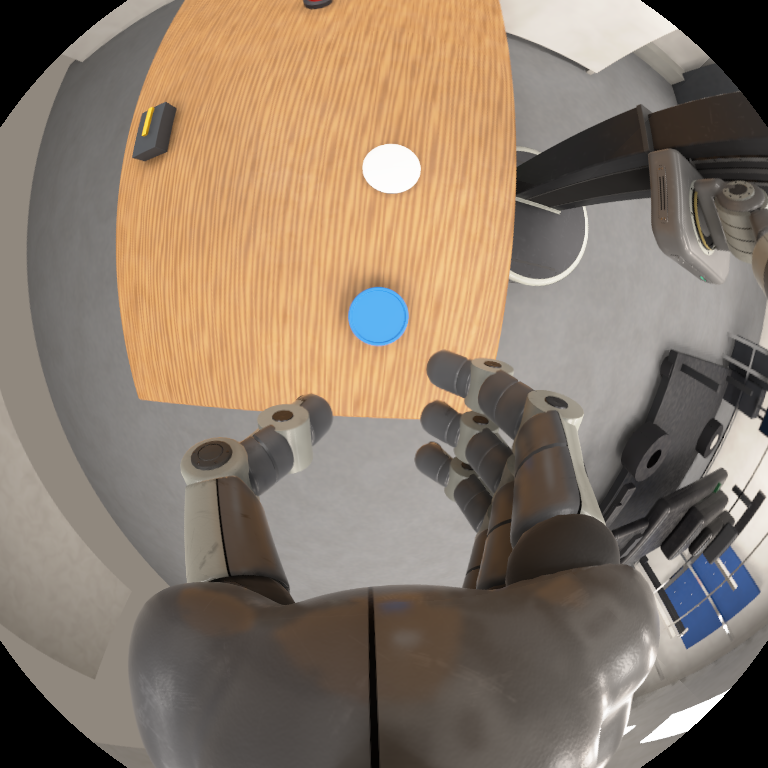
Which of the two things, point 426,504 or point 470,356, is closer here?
point 470,356

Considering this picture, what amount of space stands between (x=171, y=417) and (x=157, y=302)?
4.491 ft

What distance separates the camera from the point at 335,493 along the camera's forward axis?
170.4cm

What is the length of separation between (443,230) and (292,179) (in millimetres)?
303

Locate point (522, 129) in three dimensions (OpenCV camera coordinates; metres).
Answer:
(0.688, -1.265, 0.843)

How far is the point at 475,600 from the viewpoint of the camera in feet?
0.091

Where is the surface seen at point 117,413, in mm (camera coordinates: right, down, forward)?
(-2060, 228, 1440)

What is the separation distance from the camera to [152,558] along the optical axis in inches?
95.43

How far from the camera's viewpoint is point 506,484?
9.7 cm

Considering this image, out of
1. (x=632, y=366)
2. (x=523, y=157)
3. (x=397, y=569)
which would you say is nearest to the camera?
(x=523, y=157)

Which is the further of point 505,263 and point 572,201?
point 572,201

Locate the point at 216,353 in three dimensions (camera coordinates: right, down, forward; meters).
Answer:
(-0.373, -0.068, 0.540)

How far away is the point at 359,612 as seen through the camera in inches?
1.02

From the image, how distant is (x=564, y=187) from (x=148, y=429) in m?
2.605

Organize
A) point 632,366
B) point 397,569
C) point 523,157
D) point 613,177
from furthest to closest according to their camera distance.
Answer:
1. point 397,569
2. point 632,366
3. point 523,157
4. point 613,177

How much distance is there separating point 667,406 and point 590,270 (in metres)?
1.353

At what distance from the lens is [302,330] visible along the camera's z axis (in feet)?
1.735

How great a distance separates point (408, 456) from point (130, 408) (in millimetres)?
2007

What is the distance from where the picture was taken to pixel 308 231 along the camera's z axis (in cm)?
45.0

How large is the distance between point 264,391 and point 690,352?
3.040 meters

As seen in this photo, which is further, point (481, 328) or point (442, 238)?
point (481, 328)

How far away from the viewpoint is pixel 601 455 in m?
1.692

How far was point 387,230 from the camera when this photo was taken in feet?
1.494
